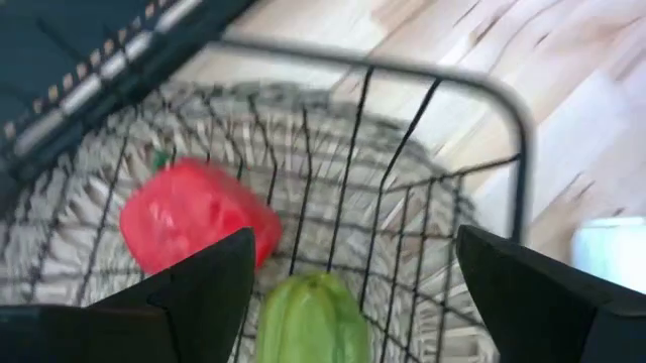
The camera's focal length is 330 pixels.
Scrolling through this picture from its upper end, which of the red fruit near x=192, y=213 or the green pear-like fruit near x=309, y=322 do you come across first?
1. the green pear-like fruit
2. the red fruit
2. the red fruit
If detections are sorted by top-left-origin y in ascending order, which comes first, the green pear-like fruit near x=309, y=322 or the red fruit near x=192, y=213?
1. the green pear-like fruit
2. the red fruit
2. the red fruit
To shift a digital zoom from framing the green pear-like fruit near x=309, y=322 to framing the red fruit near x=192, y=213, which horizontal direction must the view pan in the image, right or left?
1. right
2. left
2. left
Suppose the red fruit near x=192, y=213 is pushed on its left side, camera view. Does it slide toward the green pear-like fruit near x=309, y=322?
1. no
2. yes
2. yes
